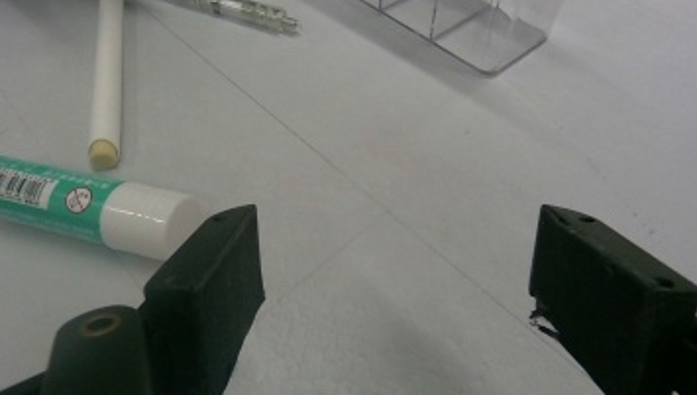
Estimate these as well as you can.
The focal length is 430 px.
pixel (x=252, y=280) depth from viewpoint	9.4 cm.
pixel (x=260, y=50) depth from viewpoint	24.5 cm.
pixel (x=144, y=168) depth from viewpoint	19.5 cm.
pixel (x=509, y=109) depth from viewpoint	21.3 cm.
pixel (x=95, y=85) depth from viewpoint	21.7 cm.
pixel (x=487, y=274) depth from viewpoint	16.1 cm.
